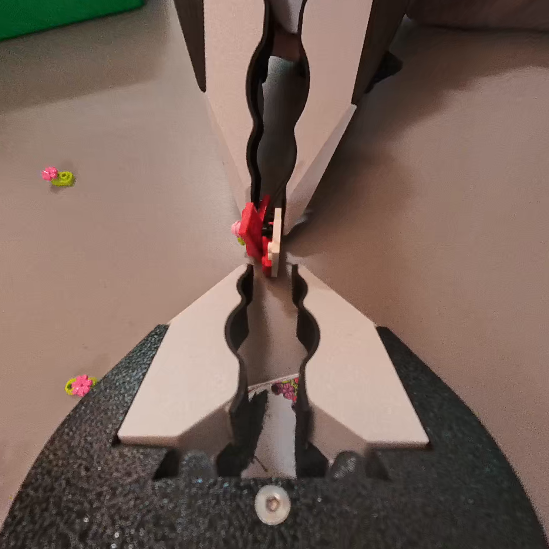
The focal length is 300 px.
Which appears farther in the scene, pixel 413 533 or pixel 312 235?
pixel 312 235

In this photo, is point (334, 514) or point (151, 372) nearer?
point (334, 514)

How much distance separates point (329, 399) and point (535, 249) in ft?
0.486

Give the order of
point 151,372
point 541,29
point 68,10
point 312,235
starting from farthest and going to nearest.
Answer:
point 68,10, point 541,29, point 312,235, point 151,372

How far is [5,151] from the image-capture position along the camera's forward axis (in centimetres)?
21.3

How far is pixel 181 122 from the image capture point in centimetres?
20.6

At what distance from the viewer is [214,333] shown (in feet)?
0.296

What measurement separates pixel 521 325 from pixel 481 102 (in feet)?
0.436

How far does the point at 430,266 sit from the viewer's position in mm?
154

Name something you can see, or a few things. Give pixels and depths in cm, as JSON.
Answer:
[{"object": "assembly", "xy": [254, 228], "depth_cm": 14.4}]

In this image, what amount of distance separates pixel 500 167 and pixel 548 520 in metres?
0.165

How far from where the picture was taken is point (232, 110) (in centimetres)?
13.7

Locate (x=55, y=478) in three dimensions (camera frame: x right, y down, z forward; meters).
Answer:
(-0.041, 0.039, 0.052)

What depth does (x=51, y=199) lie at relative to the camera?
19.4 centimetres

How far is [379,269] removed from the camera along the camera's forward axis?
0.512 feet

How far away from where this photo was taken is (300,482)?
0.165 feet

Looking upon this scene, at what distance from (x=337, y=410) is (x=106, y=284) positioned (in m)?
0.153

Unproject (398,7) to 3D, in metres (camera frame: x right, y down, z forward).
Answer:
(0.045, -0.097, 0.119)
